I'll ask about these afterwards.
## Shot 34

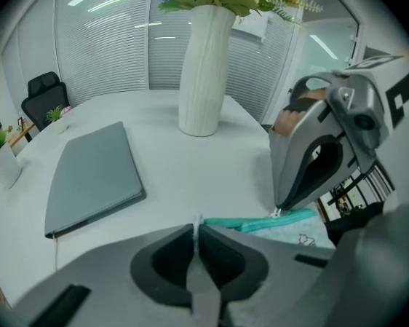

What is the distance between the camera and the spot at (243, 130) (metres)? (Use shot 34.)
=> 0.281
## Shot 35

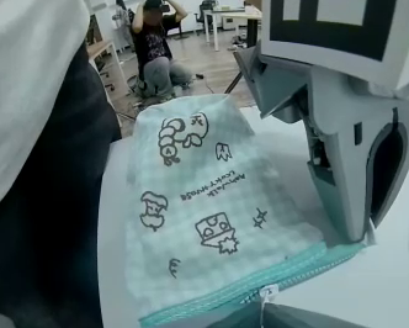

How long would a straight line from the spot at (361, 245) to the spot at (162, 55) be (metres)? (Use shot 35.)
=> 2.177
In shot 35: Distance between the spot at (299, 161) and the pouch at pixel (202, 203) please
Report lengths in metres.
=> 0.118
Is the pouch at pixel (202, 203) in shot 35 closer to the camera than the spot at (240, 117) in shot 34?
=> Yep.
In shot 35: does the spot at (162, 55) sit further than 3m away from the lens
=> Nope.
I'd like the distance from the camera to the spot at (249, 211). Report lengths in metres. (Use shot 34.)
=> 0.123
